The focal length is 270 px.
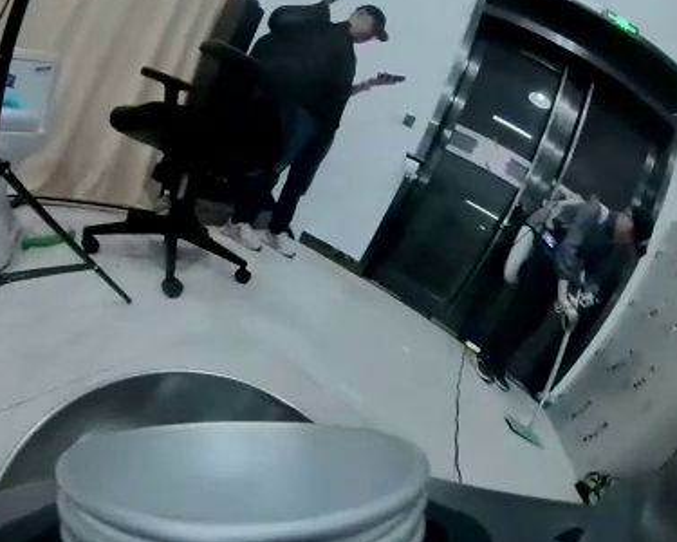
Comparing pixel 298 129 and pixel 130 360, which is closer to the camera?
pixel 130 360

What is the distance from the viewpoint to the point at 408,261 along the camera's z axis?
2813 millimetres

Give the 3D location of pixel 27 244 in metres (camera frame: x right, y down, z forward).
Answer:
(-1.062, -0.171, 0.578)

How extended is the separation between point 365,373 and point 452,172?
2.323 metres

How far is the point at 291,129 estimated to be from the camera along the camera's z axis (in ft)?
5.266

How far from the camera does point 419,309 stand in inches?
110.88

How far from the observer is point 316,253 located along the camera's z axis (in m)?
2.792

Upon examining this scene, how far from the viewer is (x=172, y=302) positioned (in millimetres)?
758

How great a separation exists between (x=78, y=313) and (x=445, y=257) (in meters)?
2.800

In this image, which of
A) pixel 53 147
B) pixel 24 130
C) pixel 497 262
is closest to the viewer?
pixel 24 130

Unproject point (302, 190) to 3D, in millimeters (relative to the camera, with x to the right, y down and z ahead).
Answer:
(-242, -587, 2007)

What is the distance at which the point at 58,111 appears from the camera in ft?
2.779

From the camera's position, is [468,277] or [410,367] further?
[468,277]

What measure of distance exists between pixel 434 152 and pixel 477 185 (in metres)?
0.486

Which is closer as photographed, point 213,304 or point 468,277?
point 213,304

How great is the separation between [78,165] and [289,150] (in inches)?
48.43

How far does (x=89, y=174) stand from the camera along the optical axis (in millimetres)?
1088

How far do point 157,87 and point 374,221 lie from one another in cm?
205.2

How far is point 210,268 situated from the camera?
1165 mm

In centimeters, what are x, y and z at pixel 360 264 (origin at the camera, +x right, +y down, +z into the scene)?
(21.3, -6.3, 279.6)

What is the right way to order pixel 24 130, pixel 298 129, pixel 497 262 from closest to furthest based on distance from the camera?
pixel 24 130
pixel 298 129
pixel 497 262

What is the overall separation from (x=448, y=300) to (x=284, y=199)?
5.935 feet

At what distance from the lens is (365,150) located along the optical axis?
269.7 centimetres
